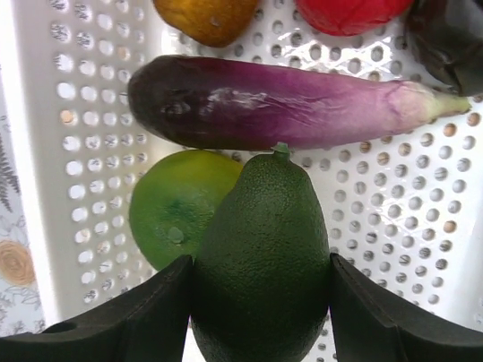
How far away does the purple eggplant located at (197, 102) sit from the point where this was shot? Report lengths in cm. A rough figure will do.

approx. 16 cm

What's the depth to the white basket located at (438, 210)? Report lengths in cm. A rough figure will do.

approx. 20 cm

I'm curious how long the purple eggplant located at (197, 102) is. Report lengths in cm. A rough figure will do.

approx. 15 cm

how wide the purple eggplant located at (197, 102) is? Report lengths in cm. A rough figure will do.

approx. 4 cm

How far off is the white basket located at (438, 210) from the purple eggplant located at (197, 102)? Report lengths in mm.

approx. 144 mm

